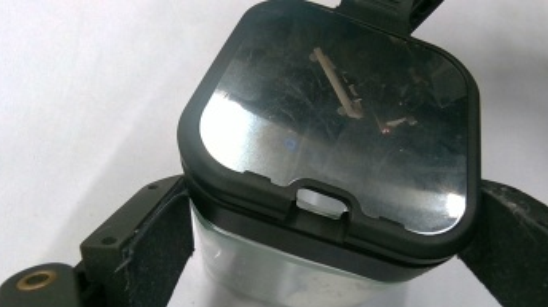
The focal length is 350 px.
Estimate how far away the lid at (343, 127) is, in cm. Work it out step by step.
True size ~ 6.6 cm
Opposite edges: (204, 81), (476, 171)
Apparent size = sqrt((476 - 204)**2 + (171 - 81)**2) = 287 px
Depth = focal length * true size / apparent size = 350 * 6.6 / 287 = 8.0 cm
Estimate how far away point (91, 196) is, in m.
0.155
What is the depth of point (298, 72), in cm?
8.5
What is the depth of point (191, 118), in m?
0.075
